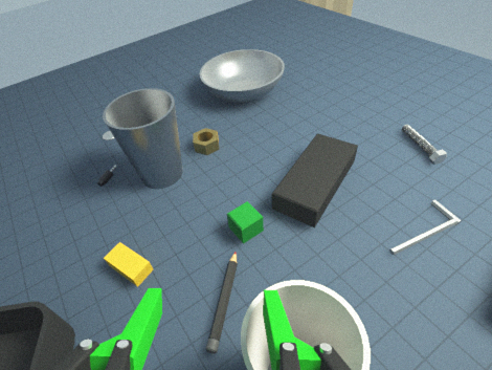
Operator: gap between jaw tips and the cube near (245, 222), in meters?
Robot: 0.131 meters
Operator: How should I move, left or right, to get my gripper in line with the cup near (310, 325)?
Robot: Right
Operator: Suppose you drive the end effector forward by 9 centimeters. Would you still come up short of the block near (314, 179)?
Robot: Yep
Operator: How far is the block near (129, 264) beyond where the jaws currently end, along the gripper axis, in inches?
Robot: 4.5 inches
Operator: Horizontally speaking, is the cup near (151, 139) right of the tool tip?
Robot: Nope
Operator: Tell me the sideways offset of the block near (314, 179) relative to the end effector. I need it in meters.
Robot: 0.096 meters to the right
